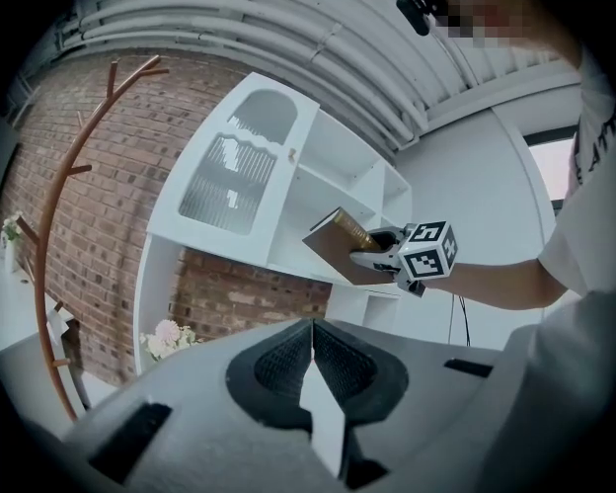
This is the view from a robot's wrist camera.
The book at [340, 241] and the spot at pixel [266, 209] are 19.8 cm apart.
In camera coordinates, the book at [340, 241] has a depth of 31.8 cm.
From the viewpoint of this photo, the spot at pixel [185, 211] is 28.3 cm away.
